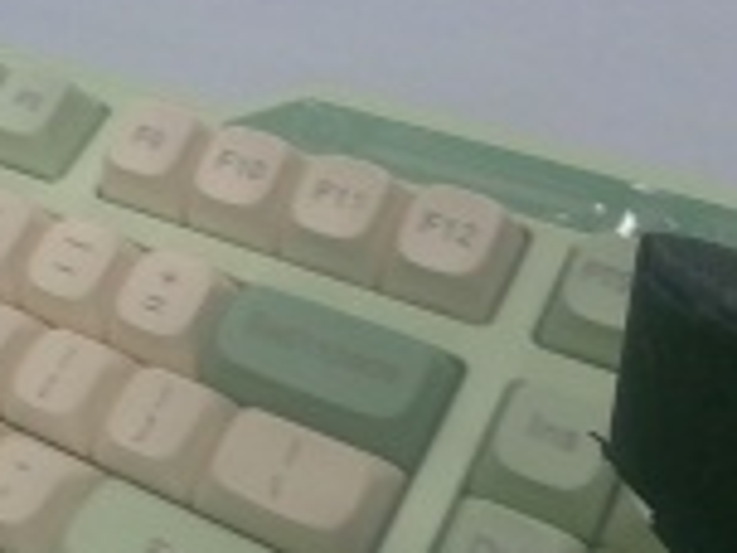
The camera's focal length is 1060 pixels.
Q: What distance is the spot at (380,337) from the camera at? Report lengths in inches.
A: 6.3 in
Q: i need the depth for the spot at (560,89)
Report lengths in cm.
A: 24.3 cm
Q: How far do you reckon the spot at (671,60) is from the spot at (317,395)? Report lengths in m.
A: 0.134 m
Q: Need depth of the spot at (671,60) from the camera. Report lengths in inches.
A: 9.7 in
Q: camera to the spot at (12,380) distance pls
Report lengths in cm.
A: 16.5 cm
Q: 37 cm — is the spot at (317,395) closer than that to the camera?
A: yes
